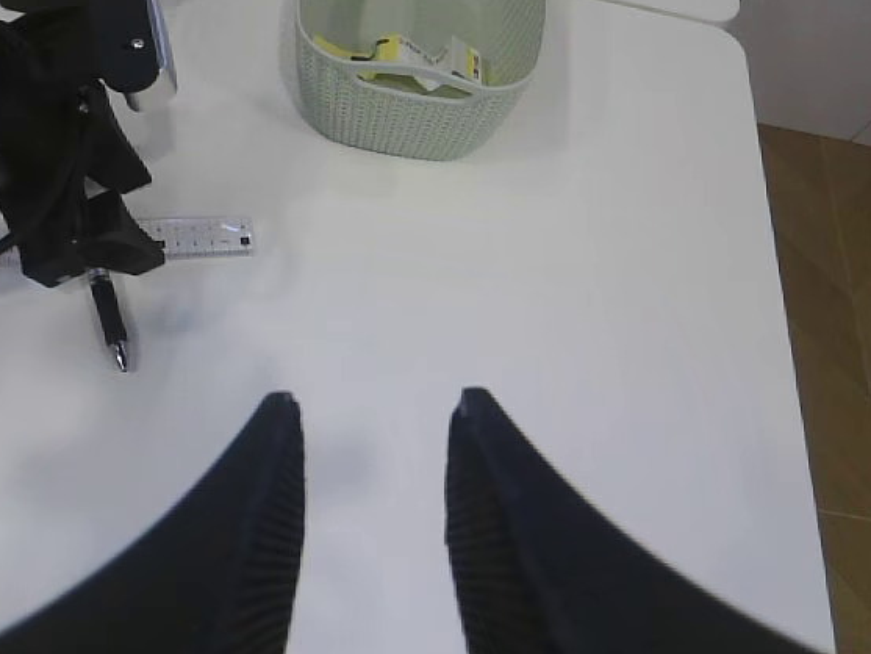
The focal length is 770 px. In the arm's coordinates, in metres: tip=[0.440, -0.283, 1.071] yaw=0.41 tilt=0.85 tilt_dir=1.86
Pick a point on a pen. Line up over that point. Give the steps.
Pen: at (103, 296)
Spot straight below the gripper: (279, 537)
Error right in the image: about -0.102 m
Error up in the image: about 0.125 m
Image right, in the arm's axes = (cos(yaw), sin(yaw)) = (cos(0.41), sin(0.41)) = (0.917, 0.399)
Image up, in the arm's axes = (-sin(yaw), cos(yaw)) = (-0.399, 0.917)
Move = error right * image right + error up * image up = -0.102 * (0.917, 0.399) + 0.125 * (-0.399, 0.917) = (-0.143, 0.074) m
Target = tip + move = (0.440, -0.283) + (-0.143, 0.074) = (0.297, -0.209) m
Distance to move = sqrt((-0.143)^2 + 0.074^2) = 0.161 m
Lined up to begin with (within 0.02 m)? 0.161 >= 0.02, so no
